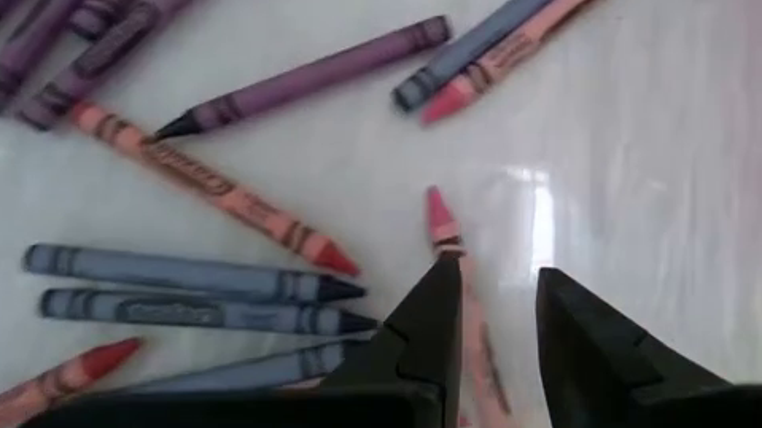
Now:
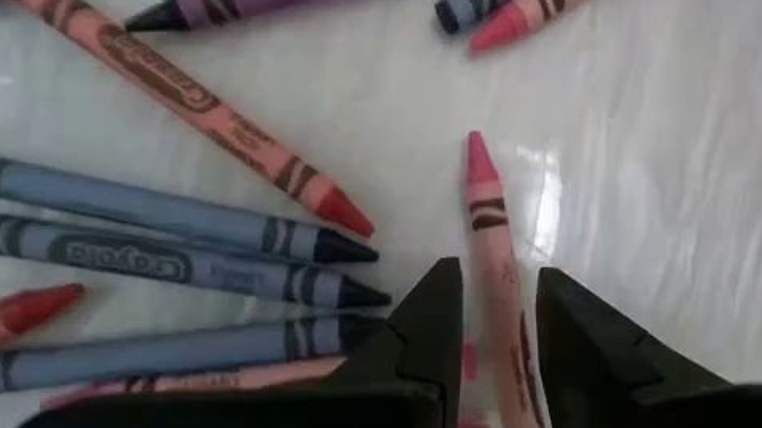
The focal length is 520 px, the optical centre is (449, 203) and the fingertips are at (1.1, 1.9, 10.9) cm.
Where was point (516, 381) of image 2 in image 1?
[484, 376]
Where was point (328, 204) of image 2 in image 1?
[324, 255]
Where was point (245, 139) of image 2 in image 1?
[256, 212]
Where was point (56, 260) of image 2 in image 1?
[121, 319]
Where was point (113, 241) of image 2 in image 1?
[163, 300]
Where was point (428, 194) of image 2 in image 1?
[401, 240]
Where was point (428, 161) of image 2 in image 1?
[398, 214]
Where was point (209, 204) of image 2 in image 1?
[231, 265]
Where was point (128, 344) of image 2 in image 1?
[177, 381]
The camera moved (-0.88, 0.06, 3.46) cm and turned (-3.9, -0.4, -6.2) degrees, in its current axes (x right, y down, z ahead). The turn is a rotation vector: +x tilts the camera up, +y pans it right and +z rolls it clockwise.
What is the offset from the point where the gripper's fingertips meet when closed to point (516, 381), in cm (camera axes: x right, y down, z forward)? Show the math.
In image 1: (484, 376)
Lens distortion: small
Corrected for the turn = (484, 376) rotated by (3.9, 0.4, 6.2) degrees = (470, 341)
Disparity in x = 470 - 516 = -46 px
Pixels from centre = 470 - 449 = 21 px
Depth = (focal length * move right - pixels from centre * move ahead) / disparity = (520 * (-0.88) - 21 * 3.46) / (-46) = (-457.6 - 72.66) / (-46) = -530.26 / (-46) = 11.5 cm
Right of the camera = (x - centre x) * depth / focal length = (516 - 449) * 11.5 / 520 = 1.5 cm
Down from the camera = (y - centre y) * depth / focal length = (381 - 203) * 11.5 / 520 = 3.9 cm
From the fingertips = (right, down, depth) - fingertips = (1.5, 3.9, 11.5) - (1.1, 1.9, 10.9) = (0.4, 2.0, 0.6) cm
Between the fingers? no
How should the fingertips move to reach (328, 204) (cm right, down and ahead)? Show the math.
In image 1: (324, 255)
Lens distortion: small
Corrected for the turn = (324, 255) rotated by (3.9, 0.4, 6.2) degrees = (325, 206)
Disparity in x = 325 - 328 = -3 px, too small to triangulate
Depth by eye ≈ 11.2 cm
Right of the camera = (x - centre x) * depth / focal length = (328 - 449) * 11.2 / 520 = -2.6 cm
Down from the camera = (y - centre y) * depth / focal length = (204 - 203) * 11.2 / 520 = 0.0 cm
From the fingertips = (right, down, depth) - fingertips = (-2.6, 0.0, 11.2) - (1.1, 1.9, 10.9) = (-3.7, -1.9, 0.3) cm
Between the fingers? maybe
